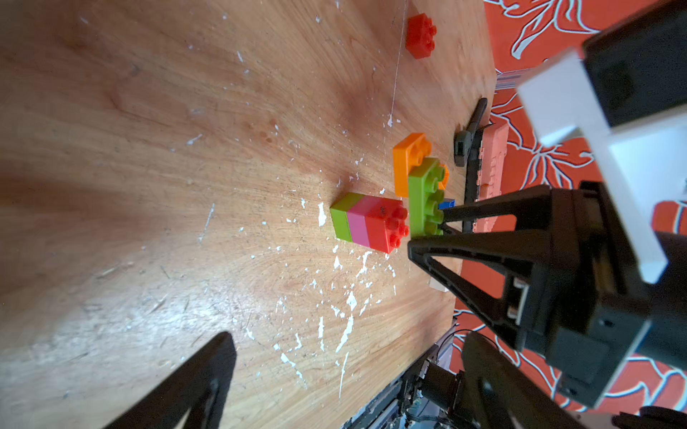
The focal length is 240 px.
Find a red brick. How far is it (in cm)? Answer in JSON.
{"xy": [420, 35], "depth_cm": 27.5}
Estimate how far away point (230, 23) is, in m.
0.134
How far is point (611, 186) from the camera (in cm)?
9.7
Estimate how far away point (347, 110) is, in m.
0.220
